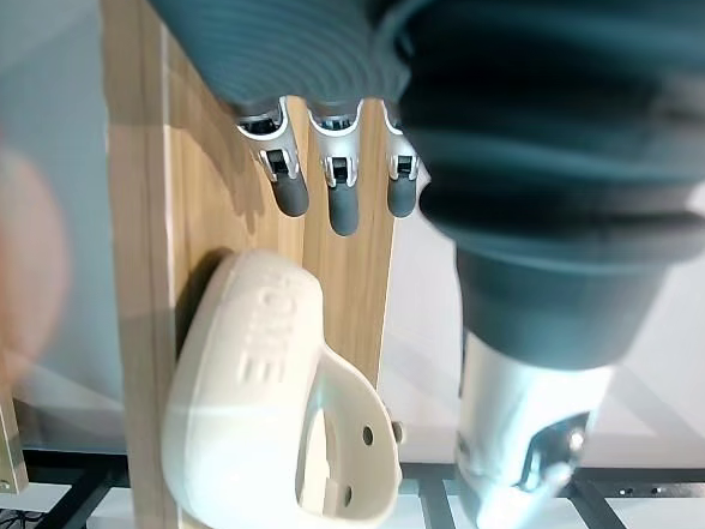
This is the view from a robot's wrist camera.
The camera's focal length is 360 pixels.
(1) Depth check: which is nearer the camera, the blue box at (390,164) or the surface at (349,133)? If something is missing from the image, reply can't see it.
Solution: can't see it
(2) At which pixel can you see a slipper, and how far away, in m? If something is missing from the image, reply can't see it.
Solution: (259,436), 0.09 m
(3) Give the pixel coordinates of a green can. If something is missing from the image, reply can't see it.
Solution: can't see it
